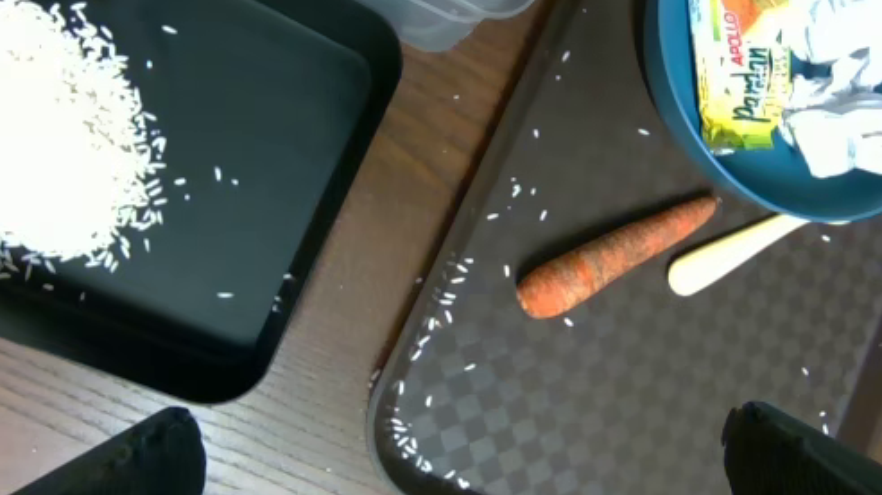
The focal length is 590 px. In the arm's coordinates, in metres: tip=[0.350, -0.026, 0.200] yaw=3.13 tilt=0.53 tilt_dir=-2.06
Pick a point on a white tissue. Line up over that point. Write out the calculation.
White tissue: pixel (872, 133)
Going straight down, the gripper lands at: (350, 299)
Error right in the image ≈ 0.279 m
Error up in the image ≈ 0.092 m
Image right, in the arm's axes = (cos(yaw), sin(yaw)) = (cos(3.13), sin(3.13)) = (-1.000, 0.012)
Image up, in the arm's axes = (-sin(yaw), cos(yaw)) = (-0.012, -1.000)
Move = error right × image right + error up × image up = 0.279 × (-1.000, 0.012) + 0.092 × (-0.012, -1.000) = (-0.280, -0.089) m
New position = tip + move = (0.350, -0.026) + (-0.280, -0.089) = (0.070, -0.115) m
Distance to move = √((-0.280)² + (-0.089)²) = 0.294 m
Lined up already (within 0.02 m)? 0.294 ≥ 0.02, so no
